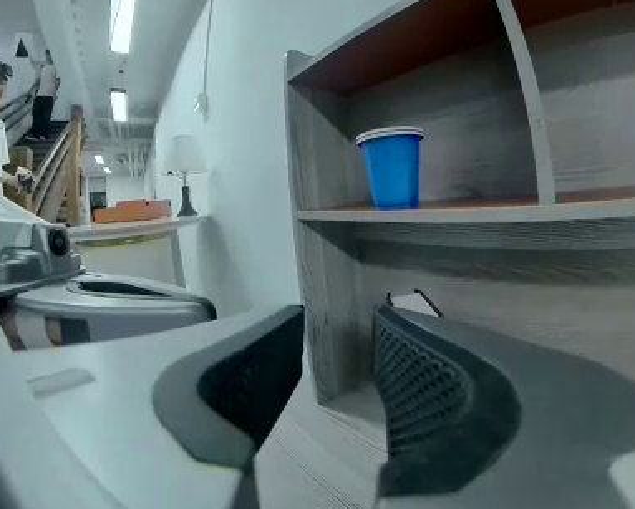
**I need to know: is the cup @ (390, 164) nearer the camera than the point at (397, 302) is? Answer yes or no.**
yes

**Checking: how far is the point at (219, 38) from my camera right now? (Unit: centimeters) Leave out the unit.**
88.0

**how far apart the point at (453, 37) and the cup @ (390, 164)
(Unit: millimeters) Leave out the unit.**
188

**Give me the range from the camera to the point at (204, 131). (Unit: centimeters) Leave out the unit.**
113.3

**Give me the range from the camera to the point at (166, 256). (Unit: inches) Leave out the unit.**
29.0

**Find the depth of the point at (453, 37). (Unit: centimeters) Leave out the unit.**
19.7

